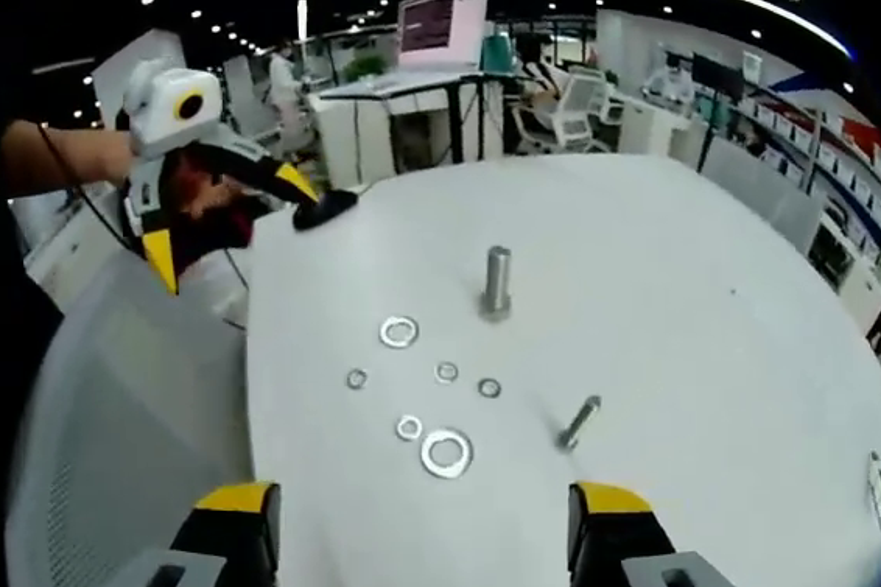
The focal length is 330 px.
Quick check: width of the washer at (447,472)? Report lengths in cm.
3.5 centimeters, roughly.
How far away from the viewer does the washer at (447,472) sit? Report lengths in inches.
The depth is 8.1 inches.
